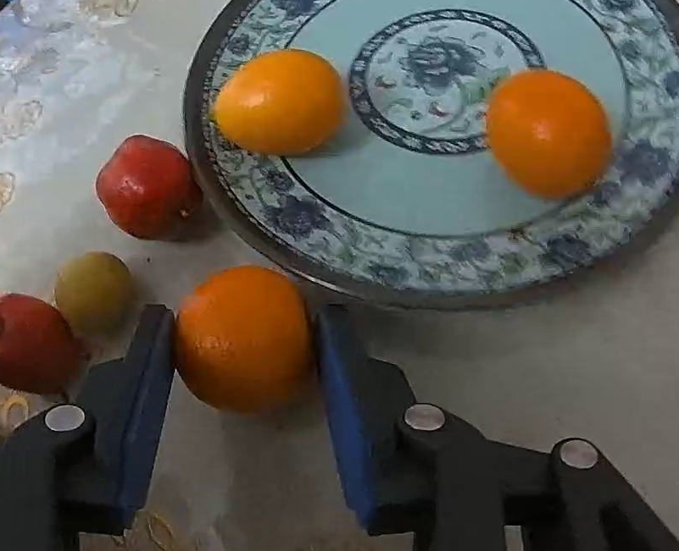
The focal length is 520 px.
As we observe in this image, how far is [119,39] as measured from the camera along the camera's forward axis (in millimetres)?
222

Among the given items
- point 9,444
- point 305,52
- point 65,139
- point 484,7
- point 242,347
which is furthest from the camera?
point 65,139

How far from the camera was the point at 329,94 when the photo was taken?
0.140 m

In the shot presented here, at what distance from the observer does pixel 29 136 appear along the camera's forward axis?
0.675ft

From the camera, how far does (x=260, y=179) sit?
15.2 centimetres

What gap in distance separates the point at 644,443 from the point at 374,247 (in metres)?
0.089

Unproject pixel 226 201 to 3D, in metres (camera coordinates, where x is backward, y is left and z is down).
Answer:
(-0.143, 0.032, -0.021)

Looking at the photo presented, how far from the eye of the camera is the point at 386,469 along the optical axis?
80 millimetres

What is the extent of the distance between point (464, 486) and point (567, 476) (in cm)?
1.8

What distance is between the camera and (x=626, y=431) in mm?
112

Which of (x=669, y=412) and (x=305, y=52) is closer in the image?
(x=669, y=412)

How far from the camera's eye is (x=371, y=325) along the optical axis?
0.455 feet

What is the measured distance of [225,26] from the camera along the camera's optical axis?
6.93 inches

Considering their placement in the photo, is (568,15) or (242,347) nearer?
(242,347)

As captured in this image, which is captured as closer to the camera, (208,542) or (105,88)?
(208,542)

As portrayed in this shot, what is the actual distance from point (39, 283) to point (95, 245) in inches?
1.07

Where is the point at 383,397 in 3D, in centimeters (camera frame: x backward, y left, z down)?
(-9.4, -0.8, 2.2)

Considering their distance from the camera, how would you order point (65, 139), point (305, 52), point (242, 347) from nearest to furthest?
point (242, 347) < point (305, 52) < point (65, 139)

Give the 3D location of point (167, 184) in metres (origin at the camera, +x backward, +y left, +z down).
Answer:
(-0.140, 0.048, -0.025)

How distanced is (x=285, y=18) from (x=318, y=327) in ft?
0.425

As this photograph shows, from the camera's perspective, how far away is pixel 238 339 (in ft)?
0.359

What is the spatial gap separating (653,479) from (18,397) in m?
0.190
